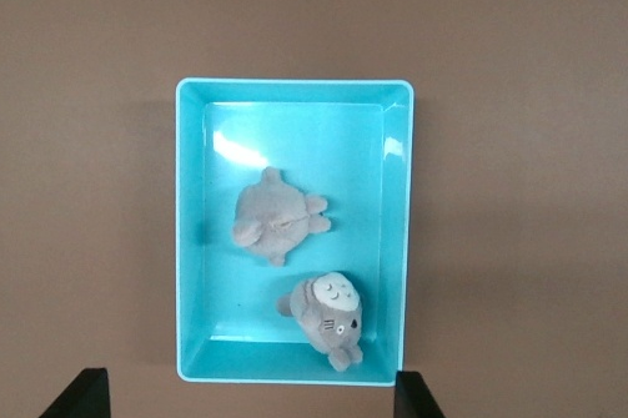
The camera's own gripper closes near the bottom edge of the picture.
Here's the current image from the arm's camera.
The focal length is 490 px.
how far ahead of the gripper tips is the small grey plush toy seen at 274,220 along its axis Looks like 37 cm.
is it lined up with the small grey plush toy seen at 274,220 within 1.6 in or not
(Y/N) Y
